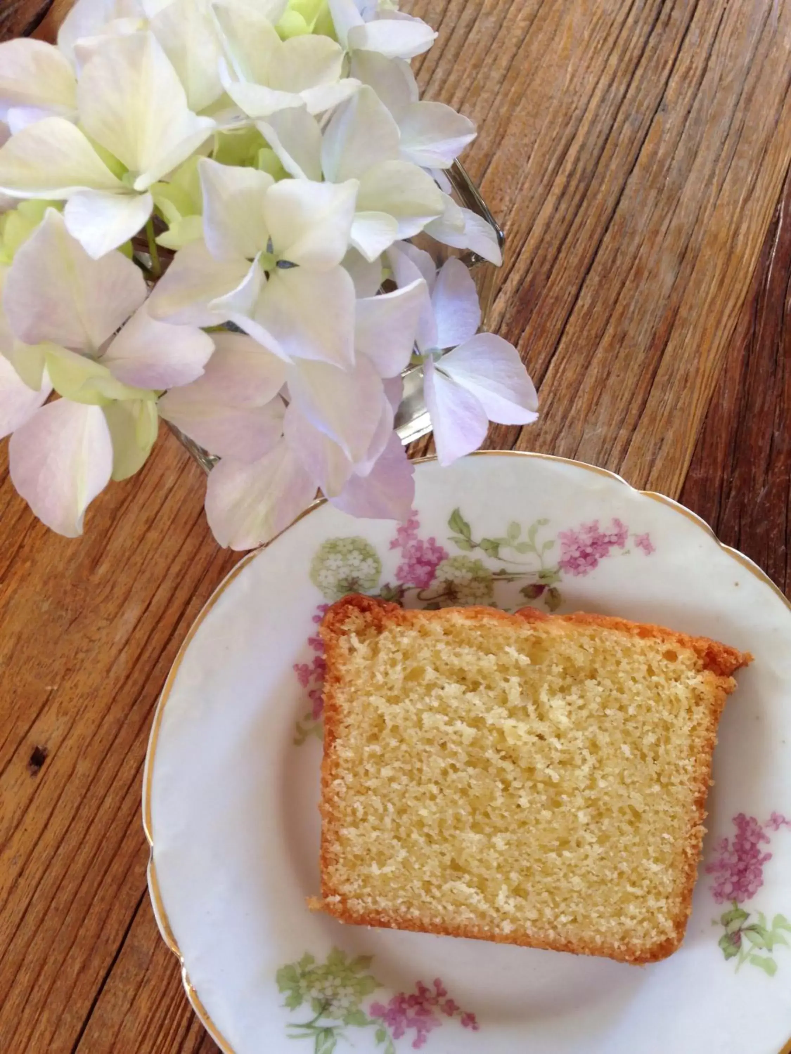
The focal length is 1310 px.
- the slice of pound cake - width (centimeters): 9.3
